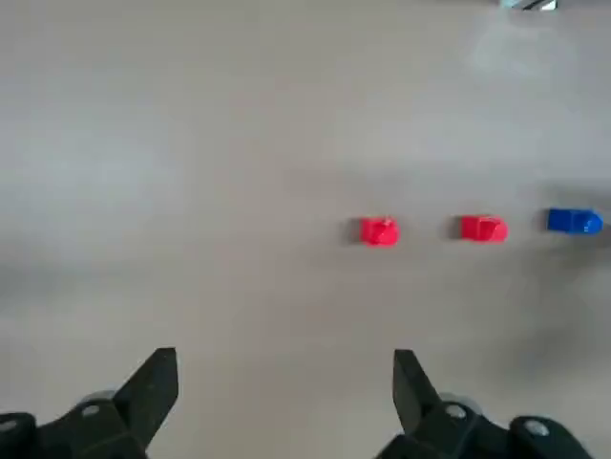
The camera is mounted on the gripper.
**Is the fingertip distance to the red block located at column 480, row 229 shorter than 30 cm? Return a boolean.**
false

